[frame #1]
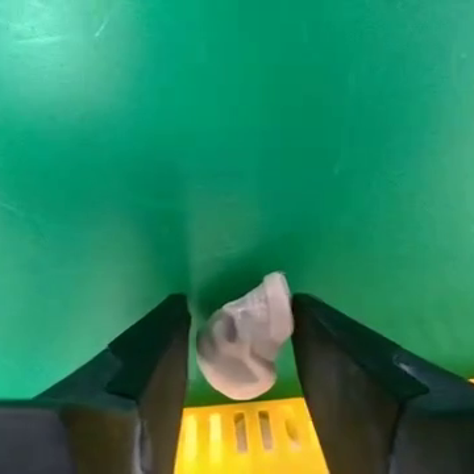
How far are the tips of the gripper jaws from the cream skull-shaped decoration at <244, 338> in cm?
1.3
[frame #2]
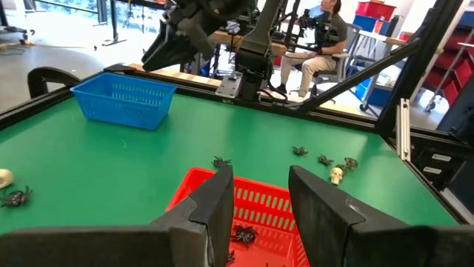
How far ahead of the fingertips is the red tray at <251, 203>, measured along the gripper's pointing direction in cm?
14.4
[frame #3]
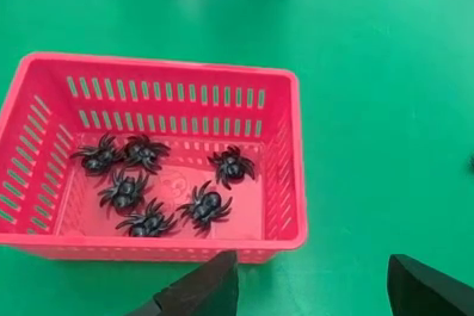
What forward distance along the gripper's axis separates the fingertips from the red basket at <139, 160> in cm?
14.4
